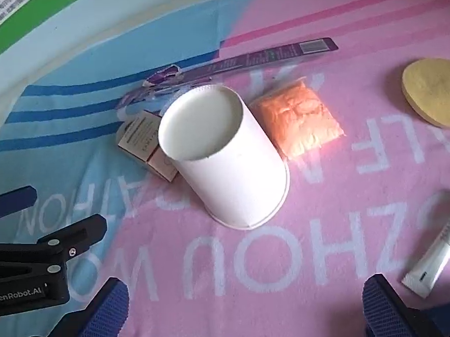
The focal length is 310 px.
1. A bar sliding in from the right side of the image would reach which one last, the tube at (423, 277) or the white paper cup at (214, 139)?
the white paper cup
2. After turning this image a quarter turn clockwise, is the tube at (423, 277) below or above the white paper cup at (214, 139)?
below
